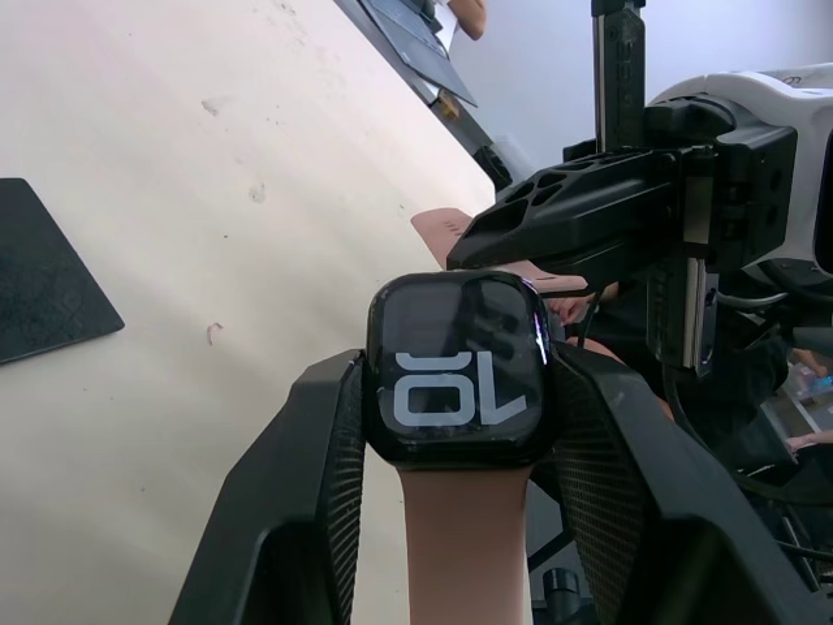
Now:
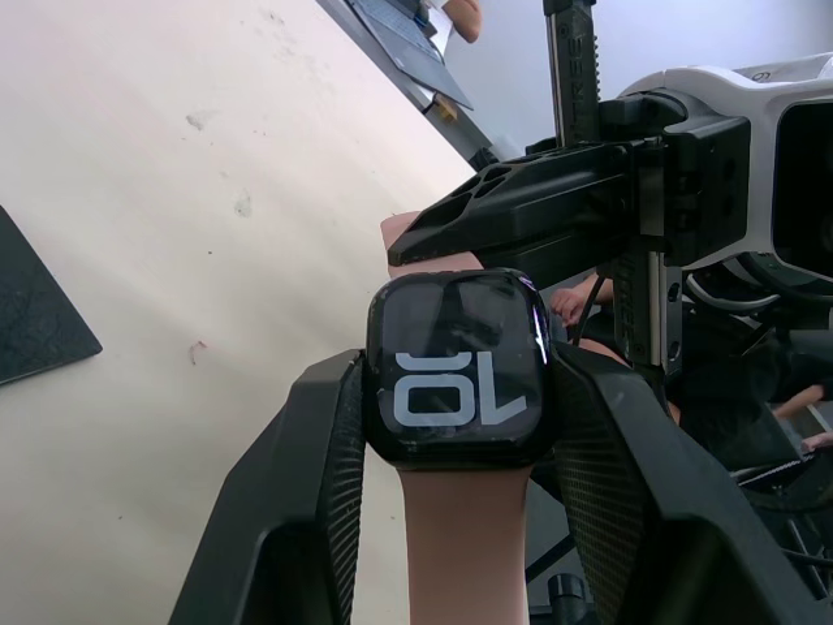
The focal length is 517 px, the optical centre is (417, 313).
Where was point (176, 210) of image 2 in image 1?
[192, 194]
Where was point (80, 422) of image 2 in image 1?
[102, 397]
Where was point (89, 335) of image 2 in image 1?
[111, 311]
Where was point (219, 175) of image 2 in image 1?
[233, 161]
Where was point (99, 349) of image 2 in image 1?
[121, 325]
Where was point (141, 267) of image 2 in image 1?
[159, 248]
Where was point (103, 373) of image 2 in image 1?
[124, 350]
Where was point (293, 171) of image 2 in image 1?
[305, 160]
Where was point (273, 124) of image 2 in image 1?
[286, 113]
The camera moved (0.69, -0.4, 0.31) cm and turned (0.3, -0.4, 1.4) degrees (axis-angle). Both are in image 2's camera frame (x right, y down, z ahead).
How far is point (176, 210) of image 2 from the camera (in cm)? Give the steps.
Same point in image 1: (192, 194)
Lens distortion: small
Corrected for the turn = (192, 194) rotated by (-0.3, 0.4, -1.4) degrees = (194, 203)
Parallax in x = 194 − 176 = 18 px
Pixels from centre = 194 − 417 = -223 px
Depth = (focal length × move right − pixels from centre × move ahead) ÷ parallax = (517 × 0.69 − (-223) × 0.31) ÷ 18 = (356.73 − (-69.13)) ÷ 18 = 425.86 ÷ 18 = 23.7 cm
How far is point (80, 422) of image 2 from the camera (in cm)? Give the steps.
Same point in image 1: (102, 397)
Lens distortion: small
Corrected for the turn = (102, 397) rotated by (-0.3, 0.4, -1.4) degrees = (109, 407)
Parallax in x = 109 − 80 = 29 px
Pixels from centre = 109 − 417 = -308 px
Depth = (focal length × move right − pixels from centre × move ahead) ÷ parallax = (517 × 0.69 − (-308) × 0.31) ÷ 29 = (356.73 − (-95.48)) ÷ 29 = 452.21 ÷ 29 = 15.6 cm
